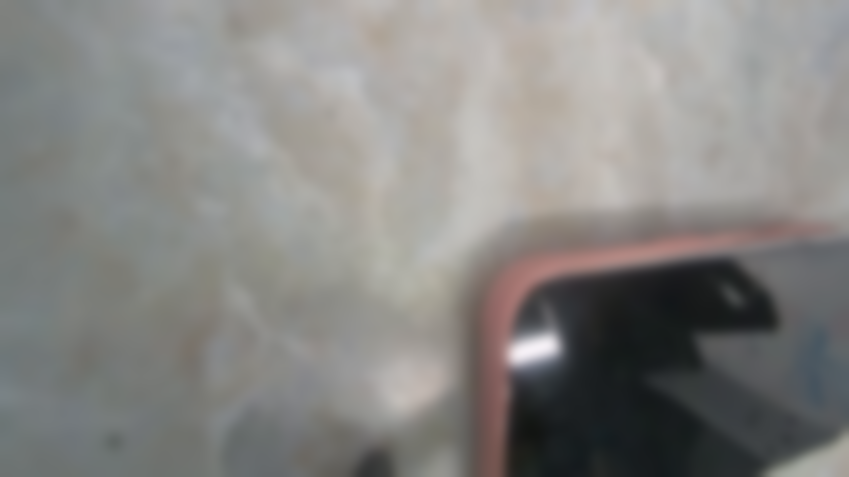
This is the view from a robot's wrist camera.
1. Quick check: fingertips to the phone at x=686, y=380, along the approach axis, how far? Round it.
approx. 1 inch
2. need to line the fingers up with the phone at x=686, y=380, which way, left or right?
right
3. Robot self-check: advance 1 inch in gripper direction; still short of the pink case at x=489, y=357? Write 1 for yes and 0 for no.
0
